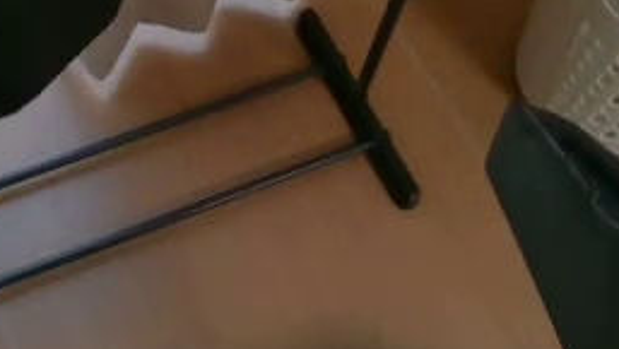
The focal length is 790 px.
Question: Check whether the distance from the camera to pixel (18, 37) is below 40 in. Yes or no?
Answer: Yes

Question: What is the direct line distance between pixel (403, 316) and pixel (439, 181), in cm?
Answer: It comes to 24.3 cm.

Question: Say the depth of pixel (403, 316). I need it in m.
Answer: That's 1.257 m.

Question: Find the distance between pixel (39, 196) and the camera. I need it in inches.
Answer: 48.8 in, roughly.

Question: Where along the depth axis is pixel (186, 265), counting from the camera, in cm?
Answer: Around 123.2 cm.

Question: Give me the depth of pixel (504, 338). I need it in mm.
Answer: I'd say 1269 mm.

